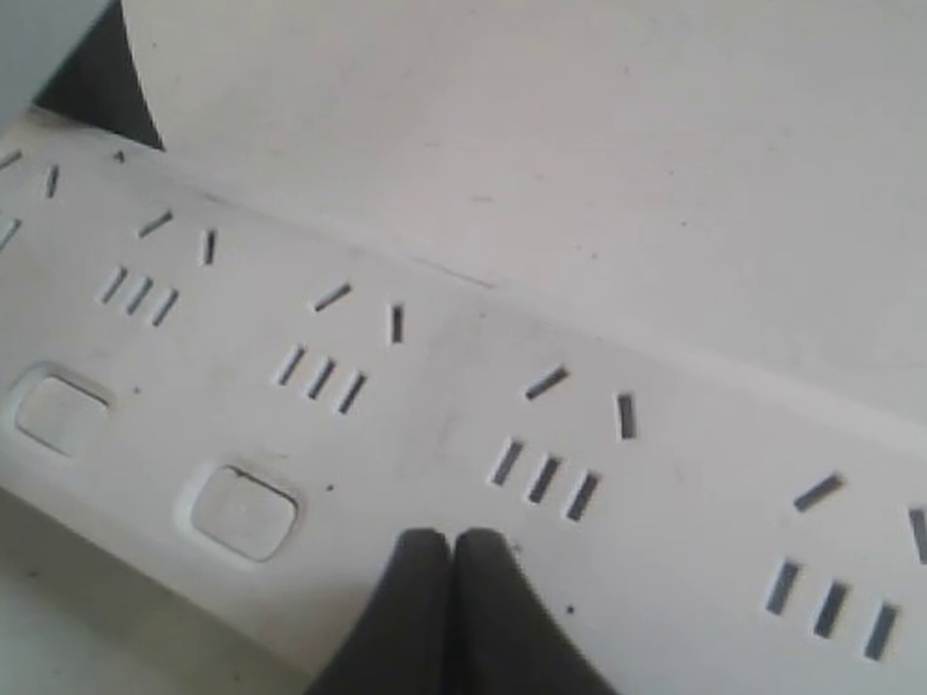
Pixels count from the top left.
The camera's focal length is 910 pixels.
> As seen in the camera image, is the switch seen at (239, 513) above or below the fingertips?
In the camera image, the switch seen at (239, 513) is above the fingertips.
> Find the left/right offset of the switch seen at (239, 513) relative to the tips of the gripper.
Roughly 27 mm to the left.
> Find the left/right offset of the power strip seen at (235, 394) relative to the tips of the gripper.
Roughly 29 mm to the left.
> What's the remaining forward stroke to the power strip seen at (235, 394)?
28 mm forward.
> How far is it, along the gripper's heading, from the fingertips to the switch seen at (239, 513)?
That'd be 15 mm.
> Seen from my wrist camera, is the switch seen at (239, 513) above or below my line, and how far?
10 mm up relative to the gripper axis.
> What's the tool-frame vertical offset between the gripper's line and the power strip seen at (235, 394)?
23 mm up in the tool frame.
